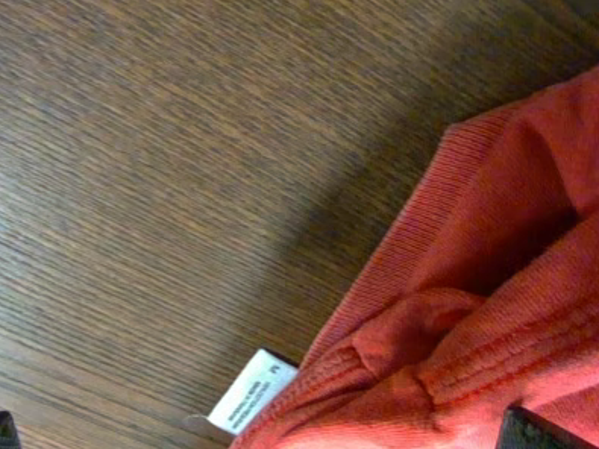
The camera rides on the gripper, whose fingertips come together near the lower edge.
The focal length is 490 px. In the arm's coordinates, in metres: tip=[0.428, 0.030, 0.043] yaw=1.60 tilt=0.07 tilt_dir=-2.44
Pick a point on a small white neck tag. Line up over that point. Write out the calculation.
Small white neck tag: at (266, 375)
Where the gripper would land: (267, 307)
Error right in the picture ≈ -0.001 m
Error up in the picture ≈ -0.024 m
Picture right, in the arm's axes = (cos(yaw), sin(yaw)) = (cos(1.60), sin(1.60)) = (-0.029, 1.000)
Picture up, in the arm's axes = (-sin(yaw), cos(yaw)) = (-1.000, -0.029)
Move = error right * picture right + error up * picture up = -0.001 * (-0.029, 1.000) + (-0.024) * (-1.000, -0.029) = (0.024, 0.000) m
Goal = tip + move = (0.428, 0.030) + (0.024, 0.000) = (0.452, 0.030) m
Distance to move = sqrt(0.024^2 + 0.000^2) = 0.024 m
Lined up to begin with (within 0.02 m)? 0.024 >= 0.02, so no
